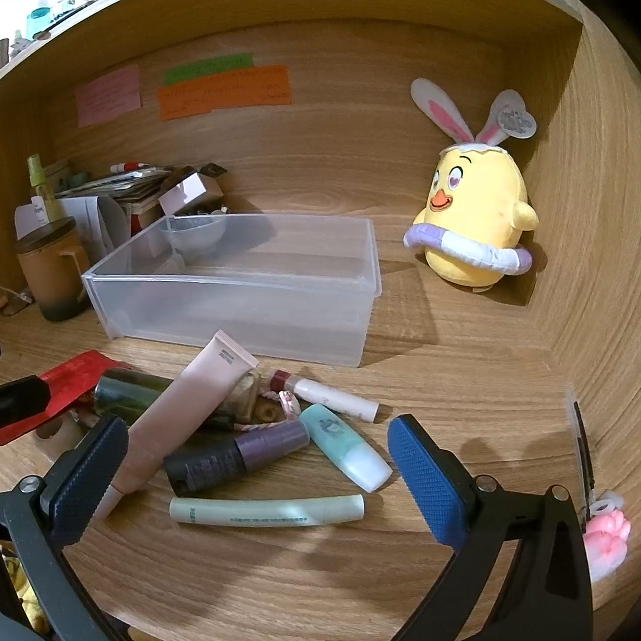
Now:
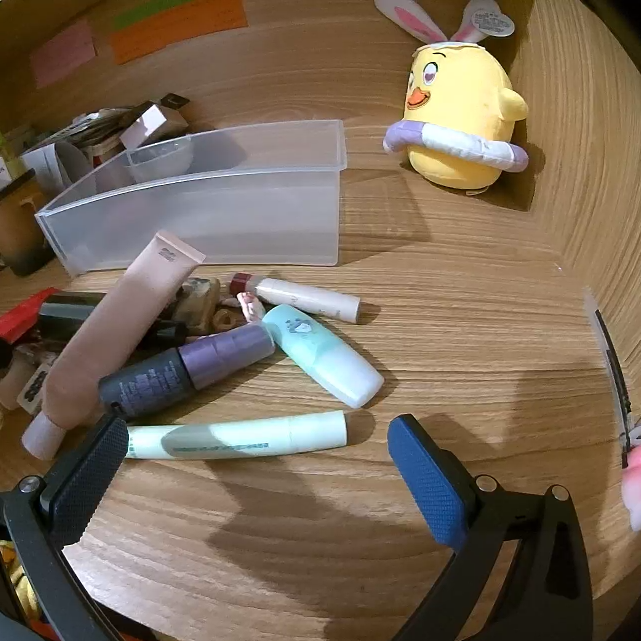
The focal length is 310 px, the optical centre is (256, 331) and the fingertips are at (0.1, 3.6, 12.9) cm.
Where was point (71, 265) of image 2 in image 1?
[111, 329]
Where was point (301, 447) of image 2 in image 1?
[329, 521]
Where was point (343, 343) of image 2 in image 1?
[363, 441]
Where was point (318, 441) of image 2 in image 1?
[342, 516]
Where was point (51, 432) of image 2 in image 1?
[112, 496]
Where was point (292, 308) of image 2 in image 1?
[323, 407]
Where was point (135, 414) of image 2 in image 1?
[196, 489]
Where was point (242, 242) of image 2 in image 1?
[281, 341]
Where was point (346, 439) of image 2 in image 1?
[363, 516]
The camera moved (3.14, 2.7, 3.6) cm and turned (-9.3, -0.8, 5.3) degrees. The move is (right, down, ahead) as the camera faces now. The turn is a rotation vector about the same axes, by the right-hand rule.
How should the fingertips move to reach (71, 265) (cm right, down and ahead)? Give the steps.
In image 1: (111, 329)
Lens distortion: too large to triangulate
Estimated depth ≈ 26.0 cm
Right of the camera ≈ -18.2 cm
Down from the camera ≈ -6.5 cm
From the fingertips = (right, down, depth) − fingertips = (-18.2, -6.5, 26.0) − (0.1, 3.6, 12.9) = (-18.3, -10.1, 13.1) cm
Is that point where the fingertips would close? no
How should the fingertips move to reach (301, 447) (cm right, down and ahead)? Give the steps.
In image 1: (329, 521)
Lens distortion: too large to triangulate
Estimated depth ≈ 11.5 cm
Right of the camera ≈ 1.7 cm
Down from the camera ≈ 4.6 cm
From the fingertips = (right, down, depth) − fingertips = (1.7, 4.6, 11.5) − (0.1, 3.6, 12.9) = (1.6, 1.0, -1.4) cm
Is that point where the fingertips would close? yes
